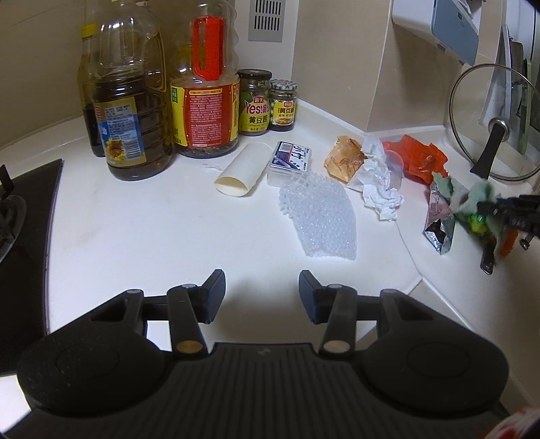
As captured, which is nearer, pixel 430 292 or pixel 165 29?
pixel 430 292

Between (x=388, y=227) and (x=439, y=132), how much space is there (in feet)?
1.606

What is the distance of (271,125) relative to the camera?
49.6 cm

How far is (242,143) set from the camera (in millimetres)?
448

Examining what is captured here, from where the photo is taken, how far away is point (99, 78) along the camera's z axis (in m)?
0.247

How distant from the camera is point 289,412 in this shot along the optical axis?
0.038m

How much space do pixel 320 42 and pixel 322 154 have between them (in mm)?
231

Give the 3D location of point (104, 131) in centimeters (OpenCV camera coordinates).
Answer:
(-22.1, -11.3, 28.3)

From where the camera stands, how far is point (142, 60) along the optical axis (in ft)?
0.848

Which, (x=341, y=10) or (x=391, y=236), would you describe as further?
(x=341, y=10)

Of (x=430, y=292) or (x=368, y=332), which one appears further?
(x=430, y=292)

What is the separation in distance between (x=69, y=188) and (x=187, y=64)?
27.3 centimetres

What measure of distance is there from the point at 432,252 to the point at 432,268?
29mm

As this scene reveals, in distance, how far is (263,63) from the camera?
1.497ft

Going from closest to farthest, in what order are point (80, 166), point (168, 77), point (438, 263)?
1. point (438, 263)
2. point (168, 77)
3. point (80, 166)

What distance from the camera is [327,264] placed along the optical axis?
25.2 centimetres

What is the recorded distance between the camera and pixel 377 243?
278mm

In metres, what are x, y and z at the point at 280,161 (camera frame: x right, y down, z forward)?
(0.023, -0.070, 0.336)

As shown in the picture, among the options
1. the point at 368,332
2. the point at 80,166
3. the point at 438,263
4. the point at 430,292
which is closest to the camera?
the point at 368,332

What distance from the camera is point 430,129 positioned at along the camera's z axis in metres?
0.518

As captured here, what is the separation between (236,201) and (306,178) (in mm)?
100

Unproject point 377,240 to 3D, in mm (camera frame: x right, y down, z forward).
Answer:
(139, 34, 282)

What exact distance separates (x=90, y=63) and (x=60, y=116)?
200 millimetres
